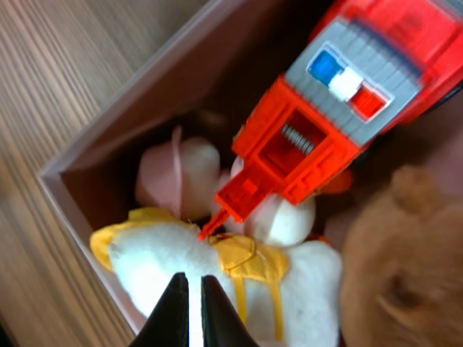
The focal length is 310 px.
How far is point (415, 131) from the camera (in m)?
0.172
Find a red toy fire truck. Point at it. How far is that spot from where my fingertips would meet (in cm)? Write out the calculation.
Where the fingertips would meet: at (200, 287), depth ≈ 9.5 cm
Red toy fire truck: at (394, 49), depth ≈ 11.4 cm
Ahead = object depth − fingertip depth = 11.4 − 9.5 = 1.9 cm
Right of the fingertips ≈ 7.2 cm
Down from the fingertips ≈ -8.0 cm
Distance = √(ahead² + right² + down²) = √(1.9² + 7.2² + (-8.0)²) = 10.9 cm
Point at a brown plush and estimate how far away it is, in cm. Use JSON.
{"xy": [427, 287], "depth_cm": 10.3}
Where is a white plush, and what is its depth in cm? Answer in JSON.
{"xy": [157, 251], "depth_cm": 12.5}
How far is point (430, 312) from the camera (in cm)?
10.1
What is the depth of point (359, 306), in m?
0.127
